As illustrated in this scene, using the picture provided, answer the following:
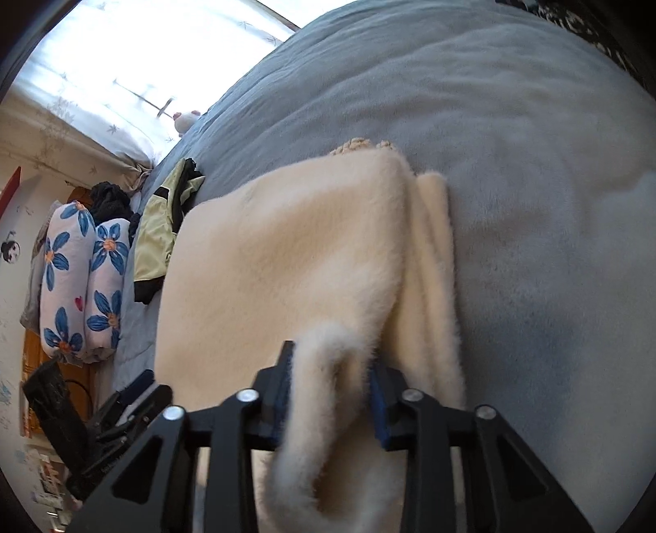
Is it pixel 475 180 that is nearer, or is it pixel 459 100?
pixel 475 180

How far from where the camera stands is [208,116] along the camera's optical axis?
753 millimetres

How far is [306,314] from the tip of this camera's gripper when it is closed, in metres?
0.025

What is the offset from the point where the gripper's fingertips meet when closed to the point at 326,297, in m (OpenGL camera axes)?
(-0.002, 0.029, -0.003)

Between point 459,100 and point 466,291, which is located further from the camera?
point 459,100

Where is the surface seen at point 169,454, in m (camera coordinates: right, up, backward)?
(-0.044, -0.048, -0.047)

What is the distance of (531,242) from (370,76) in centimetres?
31.4

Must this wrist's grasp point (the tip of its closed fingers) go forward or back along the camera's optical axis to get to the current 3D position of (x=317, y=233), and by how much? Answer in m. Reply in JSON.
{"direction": "forward", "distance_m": 0.021}

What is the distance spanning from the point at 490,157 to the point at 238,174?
36.8 centimetres

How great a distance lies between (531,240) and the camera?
122 millimetres

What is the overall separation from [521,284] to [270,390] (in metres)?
0.148

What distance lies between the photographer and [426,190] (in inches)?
6.07

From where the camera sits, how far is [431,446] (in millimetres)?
54

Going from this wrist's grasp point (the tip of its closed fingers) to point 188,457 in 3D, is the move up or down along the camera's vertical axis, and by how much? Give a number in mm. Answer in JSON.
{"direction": "down", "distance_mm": 18}

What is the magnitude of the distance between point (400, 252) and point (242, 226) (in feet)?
0.400

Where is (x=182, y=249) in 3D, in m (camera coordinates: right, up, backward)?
(-0.154, 0.035, -0.230)

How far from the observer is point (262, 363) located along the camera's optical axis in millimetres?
144

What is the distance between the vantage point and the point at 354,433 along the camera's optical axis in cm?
9.5

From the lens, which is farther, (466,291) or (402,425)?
(466,291)

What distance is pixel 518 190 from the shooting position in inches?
5.25

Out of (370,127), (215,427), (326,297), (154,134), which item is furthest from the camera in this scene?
(154,134)

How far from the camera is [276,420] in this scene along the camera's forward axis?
7.3 centimetres

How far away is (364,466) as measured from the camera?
0.293ft

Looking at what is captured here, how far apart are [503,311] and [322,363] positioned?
11.2cm

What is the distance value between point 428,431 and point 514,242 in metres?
0.134

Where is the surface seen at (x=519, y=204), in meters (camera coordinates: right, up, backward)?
(0.132, 0.054, -0.131)

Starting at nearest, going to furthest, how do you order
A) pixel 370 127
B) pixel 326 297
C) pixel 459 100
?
1. pixel 326 297
2. pixel 459 100
3. pixel 370 127
